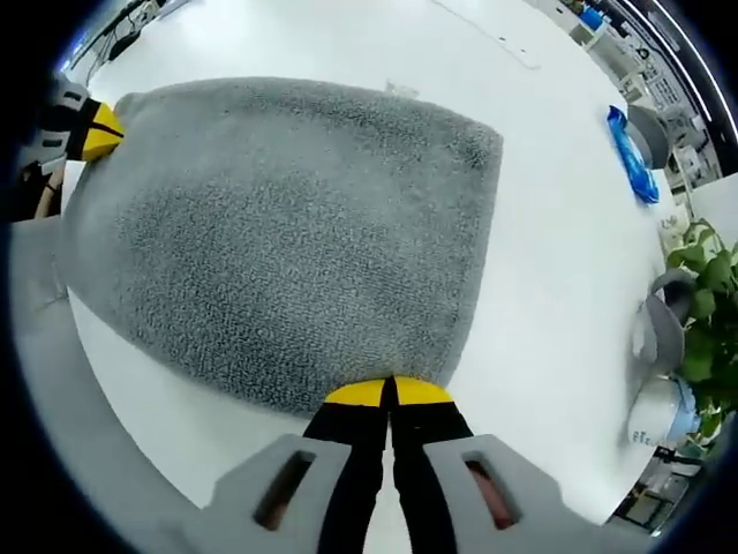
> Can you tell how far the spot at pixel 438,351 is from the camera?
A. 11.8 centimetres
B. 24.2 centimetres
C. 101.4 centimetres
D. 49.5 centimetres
A.
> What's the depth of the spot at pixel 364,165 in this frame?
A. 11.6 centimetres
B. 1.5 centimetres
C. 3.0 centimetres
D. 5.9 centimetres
A.
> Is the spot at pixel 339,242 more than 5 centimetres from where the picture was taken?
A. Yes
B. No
A.
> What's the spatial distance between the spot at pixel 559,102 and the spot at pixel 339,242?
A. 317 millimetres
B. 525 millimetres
A.
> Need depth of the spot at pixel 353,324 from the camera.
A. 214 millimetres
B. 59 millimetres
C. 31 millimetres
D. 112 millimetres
D.
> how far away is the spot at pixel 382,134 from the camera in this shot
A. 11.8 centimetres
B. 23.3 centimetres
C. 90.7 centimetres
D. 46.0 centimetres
A.
